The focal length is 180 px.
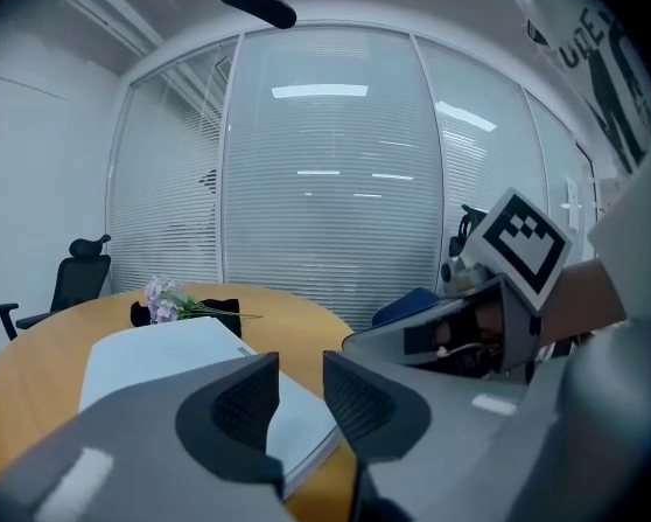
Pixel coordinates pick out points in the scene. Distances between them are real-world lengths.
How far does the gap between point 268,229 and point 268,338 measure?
55.2 cm

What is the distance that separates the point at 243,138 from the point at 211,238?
1.766 feet

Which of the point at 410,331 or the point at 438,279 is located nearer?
the point at 410,331

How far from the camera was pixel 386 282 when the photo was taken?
843mm

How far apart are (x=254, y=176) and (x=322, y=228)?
41.1 cm

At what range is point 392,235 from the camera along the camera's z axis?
0.816m

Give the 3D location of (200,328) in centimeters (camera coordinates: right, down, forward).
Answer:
(-23.4, 12.9, 26.8)

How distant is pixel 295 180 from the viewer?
768mm

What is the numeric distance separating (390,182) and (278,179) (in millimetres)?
524

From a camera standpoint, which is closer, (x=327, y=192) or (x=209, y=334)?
(x=209, y=334)

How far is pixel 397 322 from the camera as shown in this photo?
130mm

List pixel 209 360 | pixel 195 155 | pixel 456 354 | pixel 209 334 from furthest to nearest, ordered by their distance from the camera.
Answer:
pixel 195 155 > pixel 209 334 > pixel 209 360 > pixel 456 354

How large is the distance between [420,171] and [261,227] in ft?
2.690

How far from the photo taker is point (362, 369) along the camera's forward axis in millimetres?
72

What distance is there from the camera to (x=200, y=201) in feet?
2.457

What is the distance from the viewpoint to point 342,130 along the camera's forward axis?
2.436 feet

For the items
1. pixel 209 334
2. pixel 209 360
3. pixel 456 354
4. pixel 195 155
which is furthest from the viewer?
pixel 195 155

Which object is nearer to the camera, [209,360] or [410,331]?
[410,331]

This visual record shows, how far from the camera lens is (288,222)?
792 millimetres

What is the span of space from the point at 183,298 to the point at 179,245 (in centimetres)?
66.5

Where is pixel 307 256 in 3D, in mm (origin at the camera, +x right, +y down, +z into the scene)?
(-84, -22, 815)

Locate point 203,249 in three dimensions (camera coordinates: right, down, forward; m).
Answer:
(-0.625, -0.065, 0.779)

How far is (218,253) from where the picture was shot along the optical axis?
0.769 meters
